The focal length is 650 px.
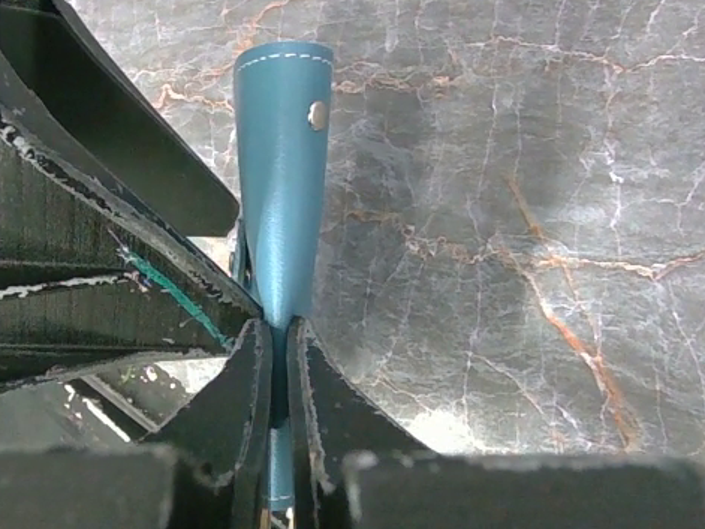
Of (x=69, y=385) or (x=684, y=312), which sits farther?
(x=69, y=385)

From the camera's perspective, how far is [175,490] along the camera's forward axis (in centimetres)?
3.4

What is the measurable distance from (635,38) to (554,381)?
0.321ft

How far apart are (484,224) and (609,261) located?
3.7 centimetres

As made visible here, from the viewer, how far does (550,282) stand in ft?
0.63

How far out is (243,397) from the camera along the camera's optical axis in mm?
95

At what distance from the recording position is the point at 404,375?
0.698 feet

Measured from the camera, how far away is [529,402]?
0.632 ft

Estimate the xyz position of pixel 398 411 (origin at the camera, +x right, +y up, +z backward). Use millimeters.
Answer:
(14, -48, -213)

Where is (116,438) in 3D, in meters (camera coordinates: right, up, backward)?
(-0.106, -0.077, -0.279)

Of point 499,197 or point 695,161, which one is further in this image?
point 499,197

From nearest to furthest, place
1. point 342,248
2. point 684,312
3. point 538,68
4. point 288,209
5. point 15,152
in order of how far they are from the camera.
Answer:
point 15,152 < point 288,209 < point 684,312 < point 538,68 < point 342,248

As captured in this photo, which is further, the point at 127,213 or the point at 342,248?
the point at 342,248

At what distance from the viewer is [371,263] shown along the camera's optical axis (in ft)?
0.73

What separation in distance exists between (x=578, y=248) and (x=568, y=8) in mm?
70

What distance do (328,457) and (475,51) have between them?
16.6 cm

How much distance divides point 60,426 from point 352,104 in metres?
0.20

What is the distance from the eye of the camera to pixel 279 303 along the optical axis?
14.0 cm

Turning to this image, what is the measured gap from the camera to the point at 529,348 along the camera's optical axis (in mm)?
194

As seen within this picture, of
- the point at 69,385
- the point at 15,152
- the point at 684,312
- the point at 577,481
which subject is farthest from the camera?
the point at 69,385

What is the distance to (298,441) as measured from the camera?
83 mm

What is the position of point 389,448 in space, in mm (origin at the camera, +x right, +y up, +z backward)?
(4, -23, -80)
